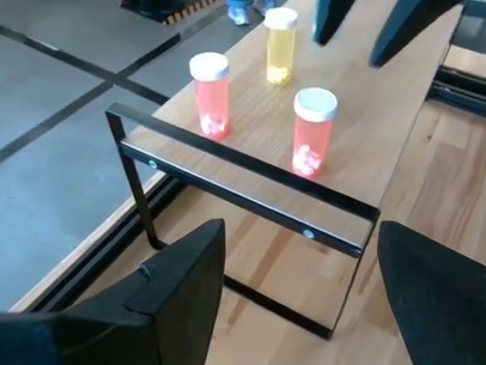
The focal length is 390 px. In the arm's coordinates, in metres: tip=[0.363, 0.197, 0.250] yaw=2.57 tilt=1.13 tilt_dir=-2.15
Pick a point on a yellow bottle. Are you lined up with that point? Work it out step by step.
Yellow bottle: at (279, 46)
Where the gripper would land if lowered straight down: below the picture
Error right in the picture: about -0.005 m
Error up in the picture: about 0.249 m
Picture right, in the arm's axes = (cos(yaw), sin(yaw)) = (cos(2.57), sin(2.57)) = (-0.841, 0.541)
Picture up, in the arm's axes = (-sin(yaw), cos(yaw)) = (-0.541, -0.841)
Move = error right * picture right + error up * picture up = -0.005 * (-0.841, 0.541) + 0.249 * (-0.541, -0.841) = (-0.131, -0.212) m
Target = tip + move = (0.363, 0.197) + (-0.131, -0.212) = (0.232, -0.015) m
Length of the move = sqrt((-0.131)^2 + (-0.212)^2) = 0.249 m
Lined up (within 0.02 m)? 0.249 >= 0.02, so no
